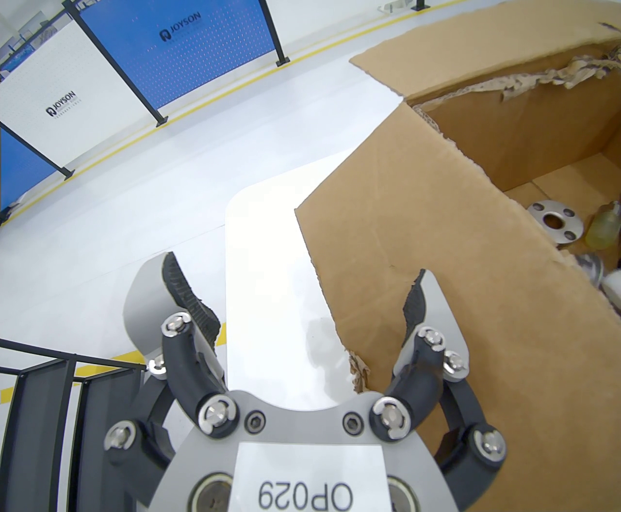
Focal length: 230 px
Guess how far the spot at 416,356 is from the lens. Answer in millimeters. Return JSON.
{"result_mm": 77}
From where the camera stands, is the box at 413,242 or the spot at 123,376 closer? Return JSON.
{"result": "box at 413,242"}
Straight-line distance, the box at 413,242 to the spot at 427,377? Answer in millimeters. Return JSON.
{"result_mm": 85}
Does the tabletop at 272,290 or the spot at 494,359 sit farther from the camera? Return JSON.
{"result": "tabletop at 272,290"}
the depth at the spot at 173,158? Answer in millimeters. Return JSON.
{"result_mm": 1939}
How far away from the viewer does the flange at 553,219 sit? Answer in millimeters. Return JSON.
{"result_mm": 227}
